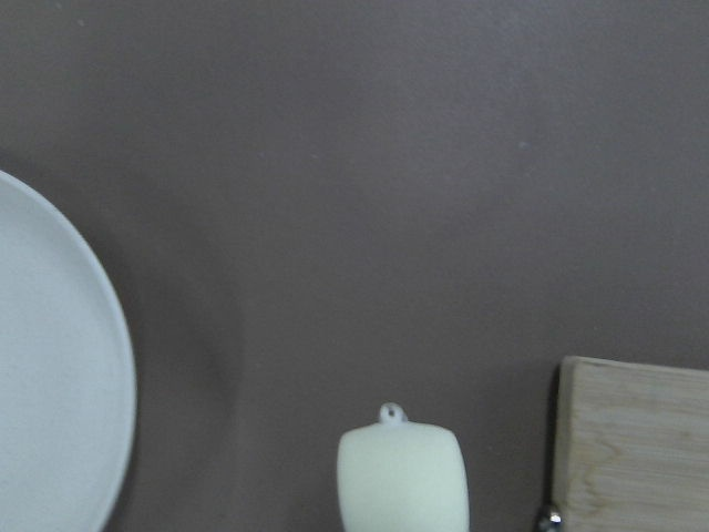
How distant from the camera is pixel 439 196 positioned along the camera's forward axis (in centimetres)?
23.5

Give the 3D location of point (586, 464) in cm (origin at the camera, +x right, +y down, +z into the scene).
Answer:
(9.2, 8.0, 20.3)

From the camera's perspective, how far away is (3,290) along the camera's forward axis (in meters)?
0.232

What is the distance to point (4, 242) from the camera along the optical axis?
0.232m

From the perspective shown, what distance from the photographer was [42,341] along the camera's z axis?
8.99 inches

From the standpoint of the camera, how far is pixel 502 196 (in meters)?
0.234

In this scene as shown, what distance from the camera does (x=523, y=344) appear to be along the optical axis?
225mm

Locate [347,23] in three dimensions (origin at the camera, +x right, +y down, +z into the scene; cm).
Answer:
(-0.4, -11.5, 24.5)

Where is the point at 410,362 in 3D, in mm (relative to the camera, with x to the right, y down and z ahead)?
(24, 44, 227)

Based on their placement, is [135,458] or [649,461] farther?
[135,458]

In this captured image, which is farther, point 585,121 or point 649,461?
point 585,121

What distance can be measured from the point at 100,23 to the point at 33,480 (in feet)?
0.702

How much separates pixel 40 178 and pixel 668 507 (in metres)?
0.308

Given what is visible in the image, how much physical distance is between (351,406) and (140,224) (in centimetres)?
12.8

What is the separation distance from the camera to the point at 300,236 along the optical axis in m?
0.235

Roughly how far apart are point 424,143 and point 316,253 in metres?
0.072

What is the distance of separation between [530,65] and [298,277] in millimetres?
146

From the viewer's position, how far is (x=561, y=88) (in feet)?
0.780

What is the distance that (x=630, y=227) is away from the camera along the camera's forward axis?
0.230 metres

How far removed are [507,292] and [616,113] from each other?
9.7 centimetres

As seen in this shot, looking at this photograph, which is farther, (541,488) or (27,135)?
(27,135)
